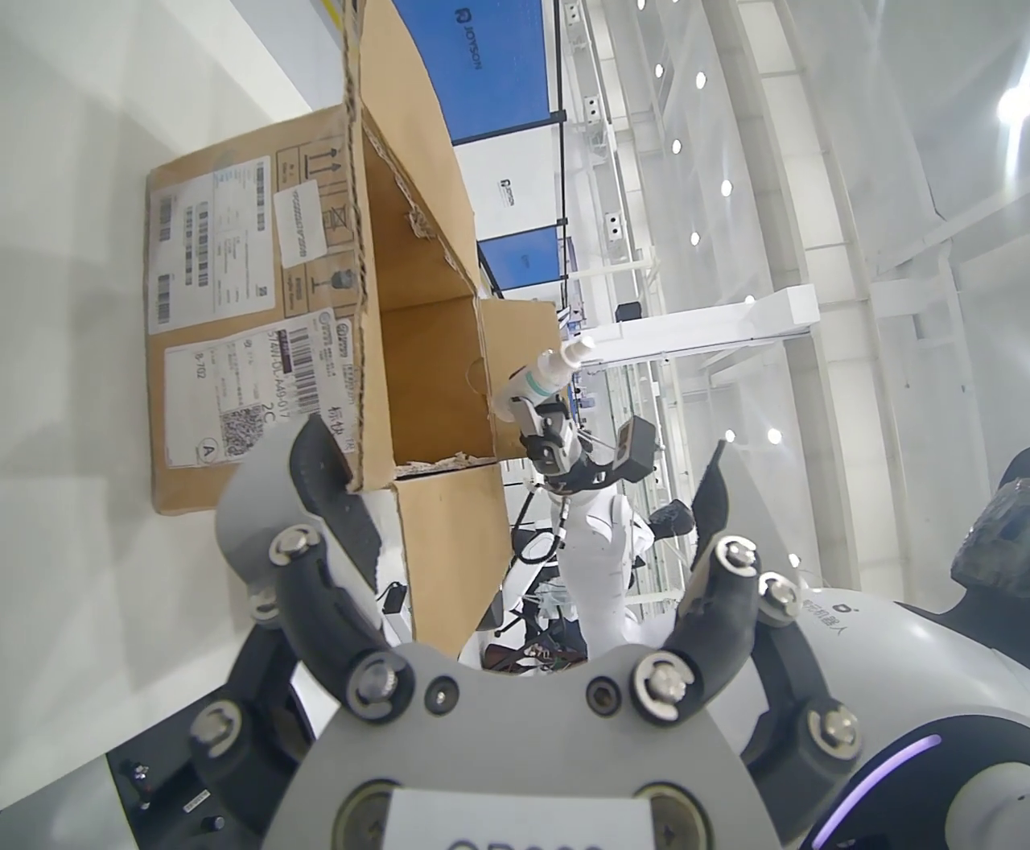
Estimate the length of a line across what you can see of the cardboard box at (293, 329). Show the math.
Real span ≈ 42.0 cm
Edge pixels: (148, 333), (556, 322)
Apparent span = √((556 − 148)² + (333 − 322)²) = 408 px
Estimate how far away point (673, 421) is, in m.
6.67
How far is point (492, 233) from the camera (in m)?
3.97
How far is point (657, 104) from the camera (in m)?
5.68
